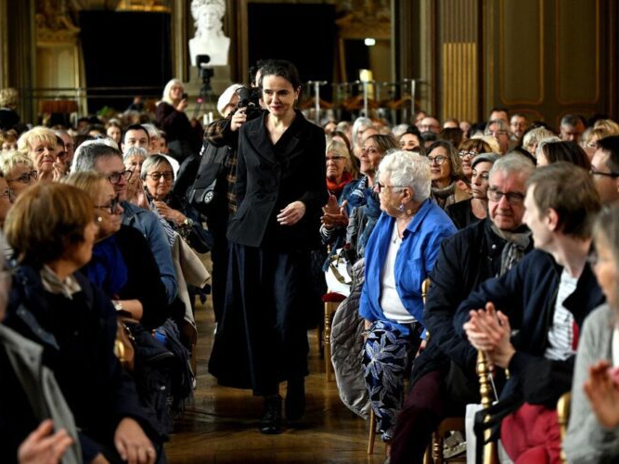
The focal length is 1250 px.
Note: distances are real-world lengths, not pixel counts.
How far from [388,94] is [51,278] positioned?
18.6m

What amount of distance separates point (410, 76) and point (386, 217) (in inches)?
608

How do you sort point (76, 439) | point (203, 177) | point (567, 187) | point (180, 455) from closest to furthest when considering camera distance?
point (76, 439) < point (567, 187) < point (180, 455) < point (203, 177)

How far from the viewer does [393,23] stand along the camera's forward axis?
69.6 feet

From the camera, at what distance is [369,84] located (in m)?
18.3

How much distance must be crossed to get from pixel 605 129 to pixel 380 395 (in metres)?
4.30

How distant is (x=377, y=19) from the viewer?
969 inches

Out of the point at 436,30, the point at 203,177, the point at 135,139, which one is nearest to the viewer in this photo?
the point at 203,177

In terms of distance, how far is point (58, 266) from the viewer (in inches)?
131

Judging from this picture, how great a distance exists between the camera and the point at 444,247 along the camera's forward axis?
173 inches

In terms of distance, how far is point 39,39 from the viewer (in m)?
24.5

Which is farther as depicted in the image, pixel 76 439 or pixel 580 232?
pixel 580 232

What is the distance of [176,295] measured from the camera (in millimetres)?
5066

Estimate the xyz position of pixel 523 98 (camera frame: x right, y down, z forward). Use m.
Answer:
(3.21, -2.00, 18.74)

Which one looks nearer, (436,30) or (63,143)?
(63,143)

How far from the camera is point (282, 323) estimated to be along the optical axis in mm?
5674

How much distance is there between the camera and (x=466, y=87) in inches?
689

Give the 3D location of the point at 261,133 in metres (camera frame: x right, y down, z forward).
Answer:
(-0.22, -0.45, 5.75)

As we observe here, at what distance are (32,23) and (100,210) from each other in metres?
18.9

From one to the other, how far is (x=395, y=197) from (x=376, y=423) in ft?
3.19

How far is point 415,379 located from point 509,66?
1468 cm

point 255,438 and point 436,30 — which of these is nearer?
point 255,438

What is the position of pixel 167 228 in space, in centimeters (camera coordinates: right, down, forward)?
(-63, -1, 557)
